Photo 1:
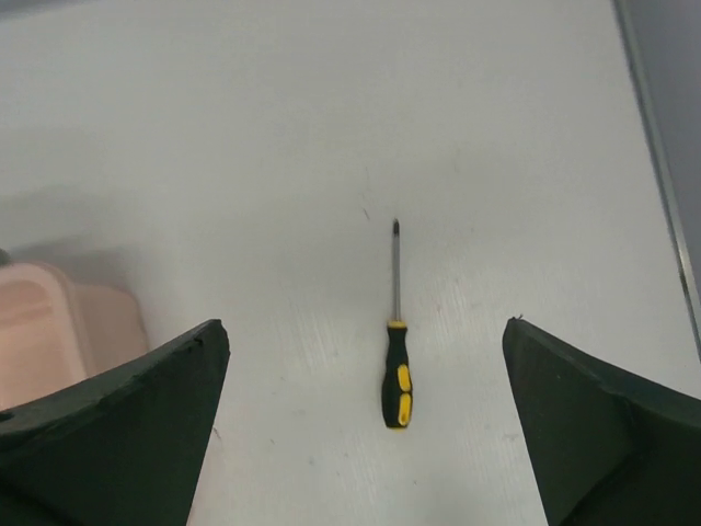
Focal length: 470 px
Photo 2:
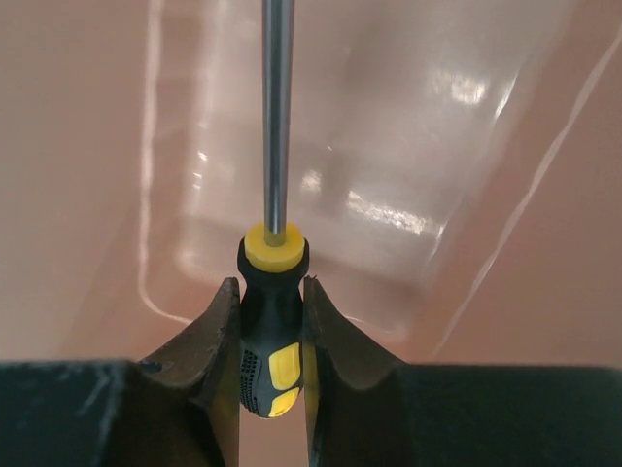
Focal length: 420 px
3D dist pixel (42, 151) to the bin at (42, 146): 0.2 cm
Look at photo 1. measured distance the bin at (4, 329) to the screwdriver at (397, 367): 39.7 cm
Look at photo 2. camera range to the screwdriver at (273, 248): 12.7 cm
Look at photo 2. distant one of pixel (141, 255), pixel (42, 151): Pixel (141, 255)
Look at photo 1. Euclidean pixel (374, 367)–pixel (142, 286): 25.1 cm
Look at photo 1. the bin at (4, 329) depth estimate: 48.8 cm
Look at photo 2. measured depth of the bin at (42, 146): 14.5 cm
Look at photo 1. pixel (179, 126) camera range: 50.3 cm
